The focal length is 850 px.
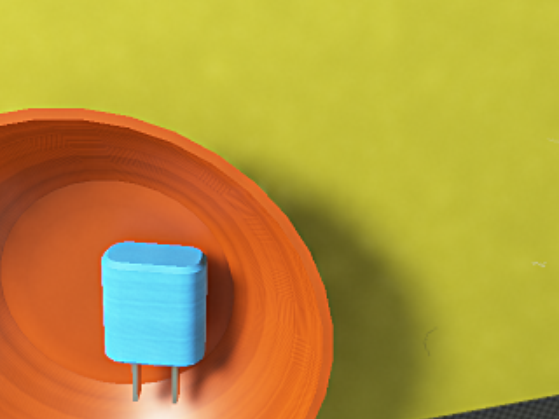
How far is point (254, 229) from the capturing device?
0.250 meters

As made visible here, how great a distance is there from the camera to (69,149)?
0.246 m

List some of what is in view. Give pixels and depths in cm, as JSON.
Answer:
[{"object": "plug", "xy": [154, 308], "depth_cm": 25.5}, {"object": "bowl", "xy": [25, 318], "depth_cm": 28.1}]

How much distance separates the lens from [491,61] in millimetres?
244

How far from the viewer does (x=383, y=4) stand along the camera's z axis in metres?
0.240

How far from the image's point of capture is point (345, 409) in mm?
294
